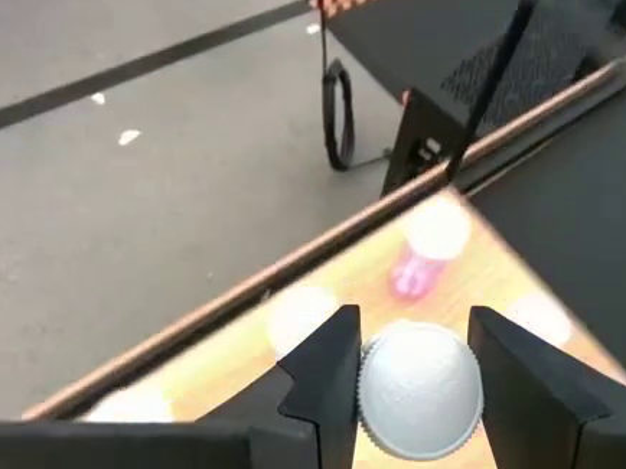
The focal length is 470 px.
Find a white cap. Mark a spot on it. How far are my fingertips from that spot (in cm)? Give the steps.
Where the fingertips would meet: pixel (415, 333), depth ≈ 11.0 cm
White cap: pixel (420, 384), depth ≈ 9.0 cm
Forward = object depth - fingertip depth = 9.0 - 11.0 = -2.0 cm
Right of the fingertips ≈ -0.1 cm
Down from the fingertips ≈ 0.7 cm
Distance = √(forward² + right² + down²) = √((-2.0)² + (-0.1)² + 0.7²) = 2.1 cm
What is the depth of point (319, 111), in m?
1.429
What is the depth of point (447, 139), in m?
0.780
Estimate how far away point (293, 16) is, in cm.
158.7
